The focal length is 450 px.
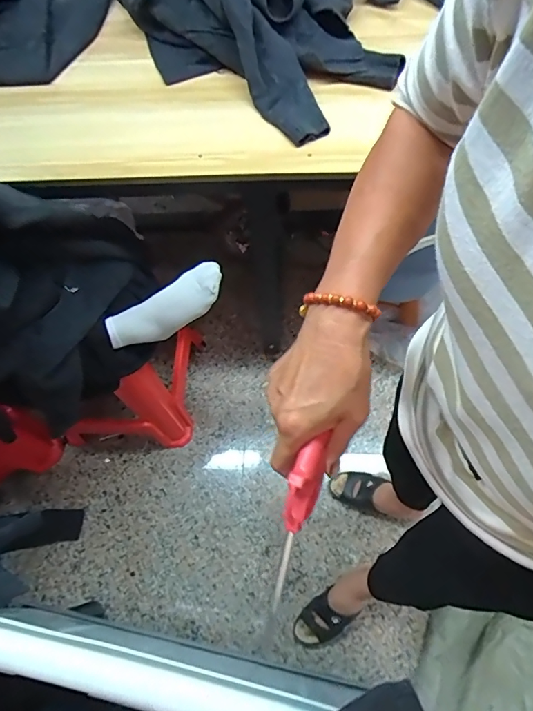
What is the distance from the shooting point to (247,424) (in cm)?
131.4

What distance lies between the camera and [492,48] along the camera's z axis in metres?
0.221

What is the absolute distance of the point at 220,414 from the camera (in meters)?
1.329

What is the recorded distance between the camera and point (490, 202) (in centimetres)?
21.7

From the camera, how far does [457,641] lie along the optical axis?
3.344 feet

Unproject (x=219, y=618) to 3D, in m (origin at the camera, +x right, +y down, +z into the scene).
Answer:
(-0.116, 0.646, 1.101)

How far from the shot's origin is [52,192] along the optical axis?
769 millimetres

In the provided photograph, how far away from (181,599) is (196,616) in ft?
0.175

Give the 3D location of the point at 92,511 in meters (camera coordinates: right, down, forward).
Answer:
(-0.481, 0.431, 1.235)

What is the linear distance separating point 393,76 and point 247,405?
88.8 cm

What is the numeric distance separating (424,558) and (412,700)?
454mm

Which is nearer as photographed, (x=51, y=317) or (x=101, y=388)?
(x=51, y=317)

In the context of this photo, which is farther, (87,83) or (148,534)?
(148,534)

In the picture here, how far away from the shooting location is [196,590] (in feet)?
3.715

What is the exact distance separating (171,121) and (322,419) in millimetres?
693

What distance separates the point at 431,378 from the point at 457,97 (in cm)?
19.0

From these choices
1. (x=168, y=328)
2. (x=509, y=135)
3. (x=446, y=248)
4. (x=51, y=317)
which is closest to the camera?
(x=509, y=135)

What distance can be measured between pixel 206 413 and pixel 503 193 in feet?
3.882

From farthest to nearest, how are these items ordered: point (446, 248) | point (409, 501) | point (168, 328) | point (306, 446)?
point (409, 501)
point (168, 328)
point (306, 446)
point (446, 248)

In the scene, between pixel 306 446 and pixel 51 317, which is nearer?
pixel 306 446

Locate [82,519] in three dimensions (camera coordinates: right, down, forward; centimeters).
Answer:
(-50.4, 44.9, 122.6)

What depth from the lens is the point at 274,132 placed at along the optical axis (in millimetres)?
763

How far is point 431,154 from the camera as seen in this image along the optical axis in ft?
1.095
